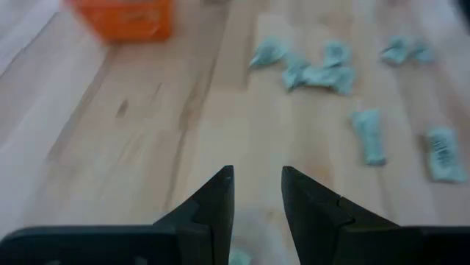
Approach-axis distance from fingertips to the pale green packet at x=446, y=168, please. About 10.2 cm
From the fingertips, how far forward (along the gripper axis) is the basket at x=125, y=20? About 20.1 cm
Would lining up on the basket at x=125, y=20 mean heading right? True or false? False
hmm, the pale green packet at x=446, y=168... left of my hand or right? Right
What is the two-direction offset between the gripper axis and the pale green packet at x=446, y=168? Right: 18.7 cm, down: 5.1 cm
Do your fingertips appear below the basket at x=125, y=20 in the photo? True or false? True
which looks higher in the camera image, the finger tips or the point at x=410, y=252 The finger tips
